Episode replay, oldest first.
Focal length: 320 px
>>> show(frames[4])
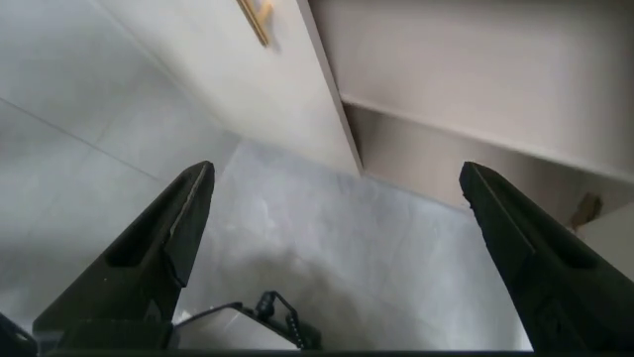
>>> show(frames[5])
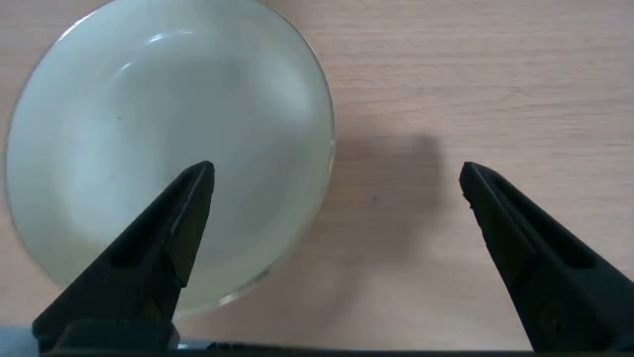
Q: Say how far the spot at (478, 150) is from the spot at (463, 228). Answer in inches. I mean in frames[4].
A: ~6.5 inches.
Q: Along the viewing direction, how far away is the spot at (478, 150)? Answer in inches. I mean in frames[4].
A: ~24.3 inches.
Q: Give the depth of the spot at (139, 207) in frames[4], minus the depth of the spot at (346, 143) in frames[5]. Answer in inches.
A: 24.6 inches.
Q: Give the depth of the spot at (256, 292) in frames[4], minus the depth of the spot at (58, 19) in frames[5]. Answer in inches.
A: 22.9 inches.
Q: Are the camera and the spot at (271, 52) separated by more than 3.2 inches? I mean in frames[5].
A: Yes.
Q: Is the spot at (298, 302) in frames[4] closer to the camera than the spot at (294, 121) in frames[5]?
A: No.
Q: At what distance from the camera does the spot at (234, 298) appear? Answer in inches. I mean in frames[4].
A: ~31.5 inches.
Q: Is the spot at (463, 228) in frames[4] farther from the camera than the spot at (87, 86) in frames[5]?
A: Yes.
